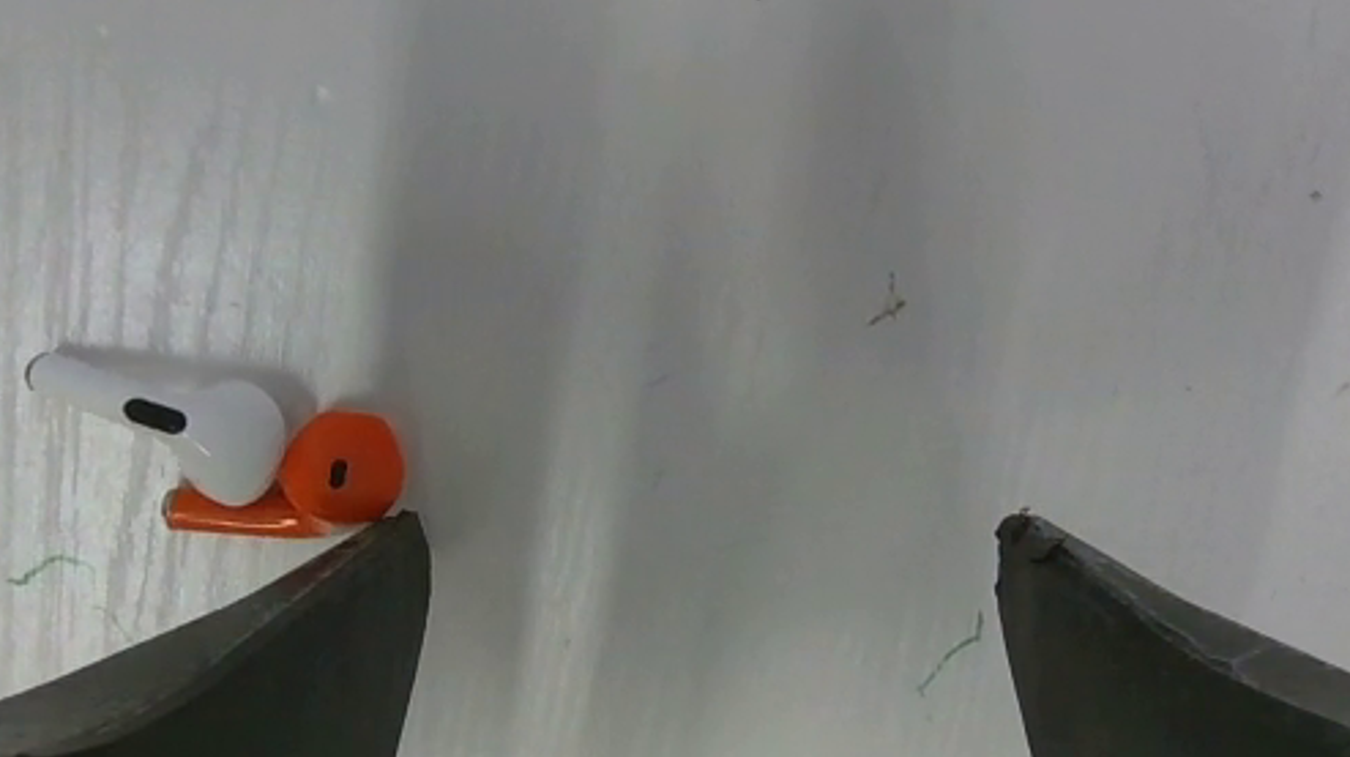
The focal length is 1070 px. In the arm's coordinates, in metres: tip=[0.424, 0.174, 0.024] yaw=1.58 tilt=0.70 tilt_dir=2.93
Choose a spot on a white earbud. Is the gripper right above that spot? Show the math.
White earbud: pixel (222, 427)
Going straight down, the gripper lands at: (696, 510)
Error right in the image ≈ -0.066 m
Error up in the image ≈ 0.017 m
Image right, in the arm's axes = (cos(yaw), sin(yaw)) = (cos(1.58), sin(1.58)) = (-0.009, 1.000)
Image up, in the arm's axes = (-sin(yaw), cos(yaw)) = (-1.000, -0.009)
Move = error right * image right + error up * image up = -0.066 * (-0.009, 1.000) + 0.017 * (-1.000, -0.009) = (-0.016, -0.066) m
Target = tip + move = (0.424, 0.174) + (-0.016, -0.066) = (0.408, 0.108) m
Length of the move = sqrt((-0.016)^2 + (-0.066)^2) = 0.068 m
Lined up (within 0.02 m)? 0.068 >= 0.02, so no
